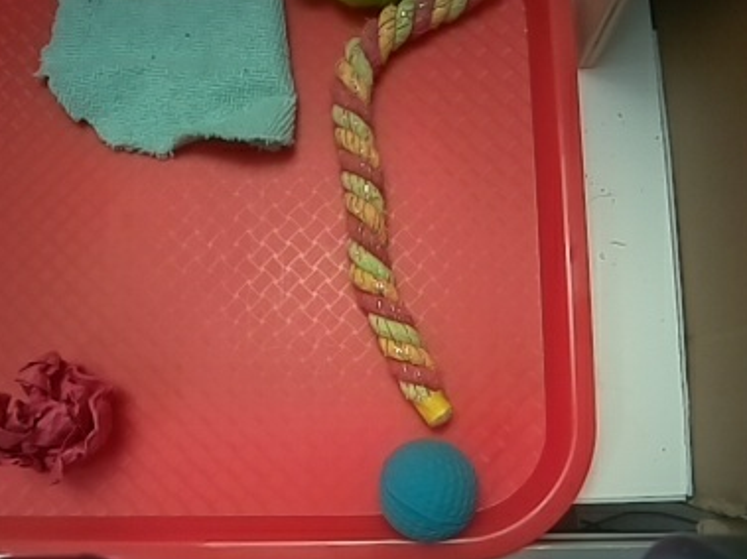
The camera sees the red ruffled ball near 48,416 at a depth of 26.3 cm.
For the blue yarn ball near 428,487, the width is 3.8 cm.
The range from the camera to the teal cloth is 29.4 cm.
